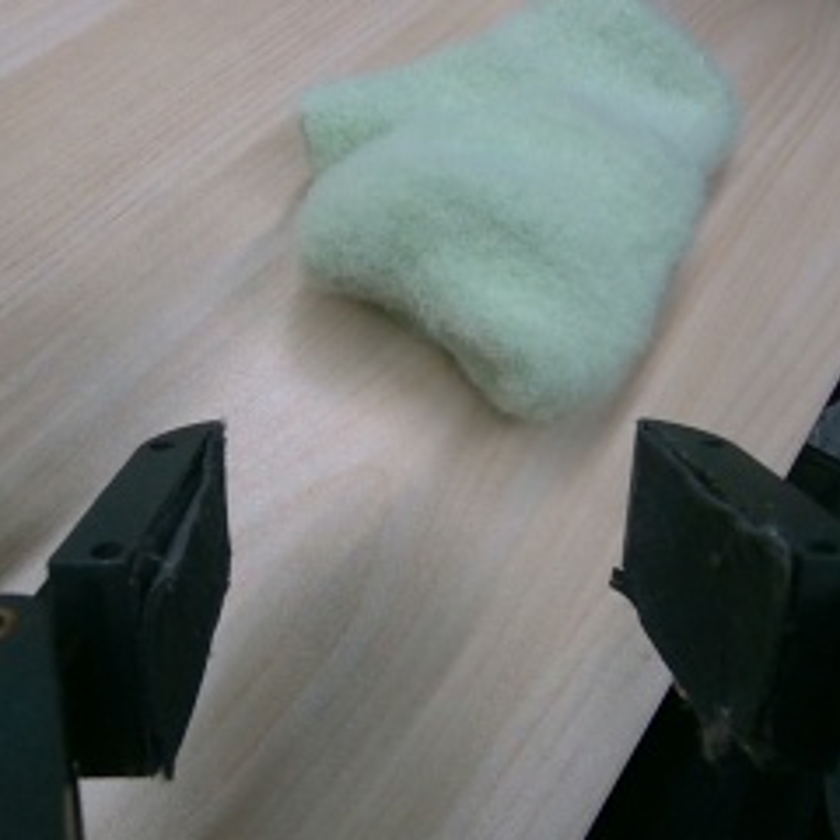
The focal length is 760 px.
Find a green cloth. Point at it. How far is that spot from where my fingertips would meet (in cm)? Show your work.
Where the fingertips would meet: pixel (436, 470), depth: about 11.4 cm
Green cloth: pixel (512, 159), depth: about 14.9 cm
Ahead = object depth - fingertip depth = 14.9 - 11.4 = 3.5 cm
Right of the fingertips: about 1.8 cm
Down from the fingertips: about -5.9 cm
Total distance = sqrt(ahead^2 + right^2 + down^2) = sqrt(3.5^2 + 1.8^2 + (-5.9)^2) = 7.1 cm
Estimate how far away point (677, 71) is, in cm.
18.0
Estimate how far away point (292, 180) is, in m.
0.172
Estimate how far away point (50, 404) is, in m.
0.140
